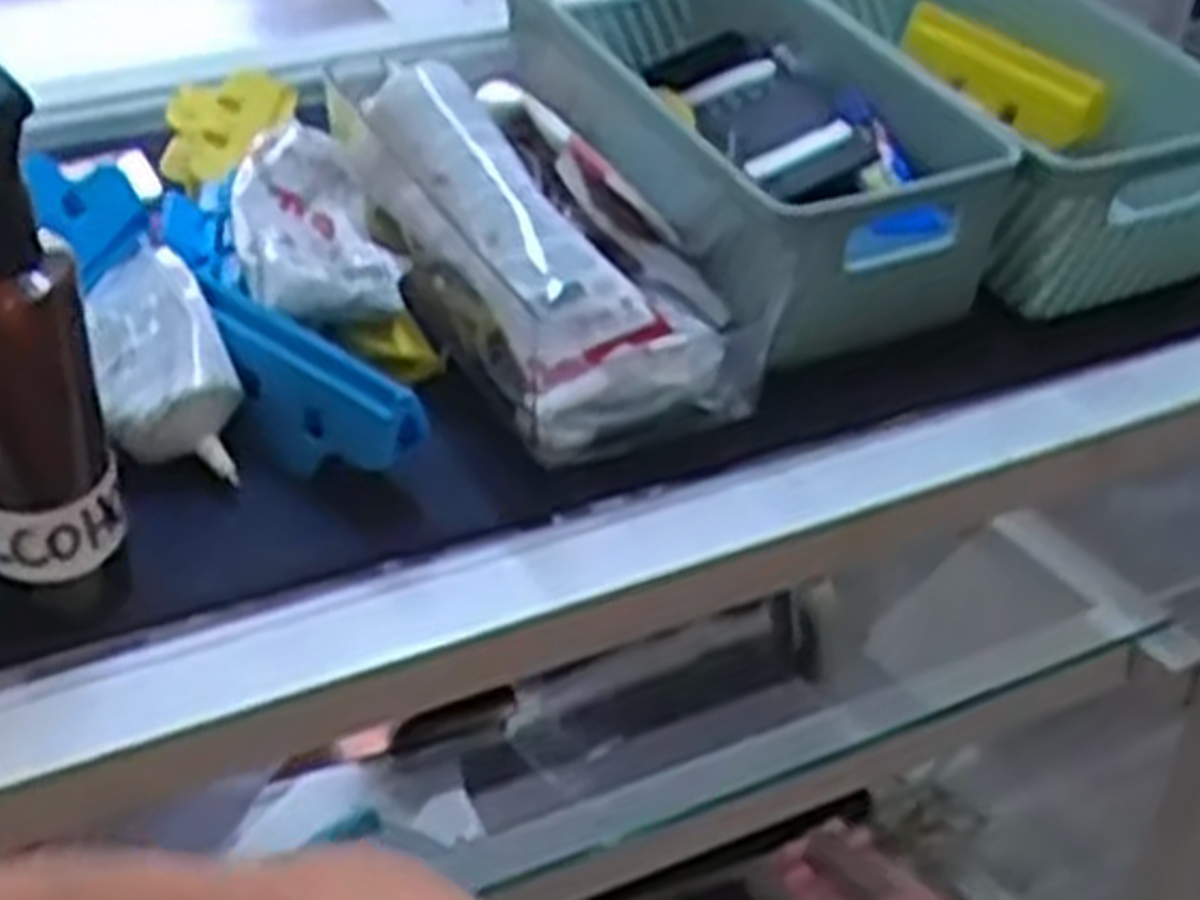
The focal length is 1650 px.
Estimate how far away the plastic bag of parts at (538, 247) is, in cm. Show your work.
Opposite edges: (326, 83), (734, 419)
True size ≈ 18.0 cm
Size in the image = √((734 - 326)² + (419 - 83)²) = 529 px
Depth = focal length × true size / size in the image = 1650 × 18.0 / 529 = 56.1 cm
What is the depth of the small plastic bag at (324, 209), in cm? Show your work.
Opposite edges: (315, 128), (315, 325)
True size ≈ 6.7 cm
Size in the image = 325 - 128 = 197 px
Depth = focal length × true size / size in the image = 1650 × 6.7 / 197 = 56.1 cm
